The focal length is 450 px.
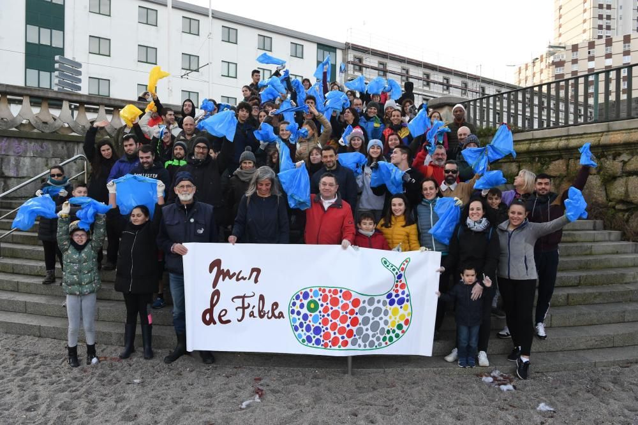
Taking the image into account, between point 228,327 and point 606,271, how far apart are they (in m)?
5.23

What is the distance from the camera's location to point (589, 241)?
712cm

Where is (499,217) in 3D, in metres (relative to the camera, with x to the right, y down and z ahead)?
(1.83, 0.05, 4.55)

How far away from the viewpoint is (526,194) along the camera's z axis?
4930 mm

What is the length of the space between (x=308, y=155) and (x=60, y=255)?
3.44 meters

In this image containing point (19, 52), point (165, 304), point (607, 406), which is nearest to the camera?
point (607, 406)

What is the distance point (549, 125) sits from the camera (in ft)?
28.0

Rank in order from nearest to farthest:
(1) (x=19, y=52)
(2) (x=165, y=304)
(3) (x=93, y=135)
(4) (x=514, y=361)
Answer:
(4) (x=514, y=361)
(2) (x=165, y=304)
(3) (x=93, y=135)
(1) (x=19, y=52)

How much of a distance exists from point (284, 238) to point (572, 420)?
9.31 ft

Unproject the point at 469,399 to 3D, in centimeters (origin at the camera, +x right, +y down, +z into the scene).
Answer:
(125, 155, 371)

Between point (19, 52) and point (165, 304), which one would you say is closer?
point (165, 304)

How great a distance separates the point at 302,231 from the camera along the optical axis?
5.09 metres

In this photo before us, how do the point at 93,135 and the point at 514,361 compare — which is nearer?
the point at 514,361

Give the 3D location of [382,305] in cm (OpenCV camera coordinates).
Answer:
(57, 84, 406)

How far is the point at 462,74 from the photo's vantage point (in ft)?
160

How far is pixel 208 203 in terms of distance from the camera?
16.5 ft

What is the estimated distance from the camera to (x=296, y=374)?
4.16m

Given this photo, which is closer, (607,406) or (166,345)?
(607,406)

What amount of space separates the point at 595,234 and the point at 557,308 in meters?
2.50

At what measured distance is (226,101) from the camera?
104ft

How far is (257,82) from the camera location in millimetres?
9812

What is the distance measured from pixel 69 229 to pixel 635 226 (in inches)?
317

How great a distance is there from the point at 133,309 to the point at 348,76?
38.0 metres
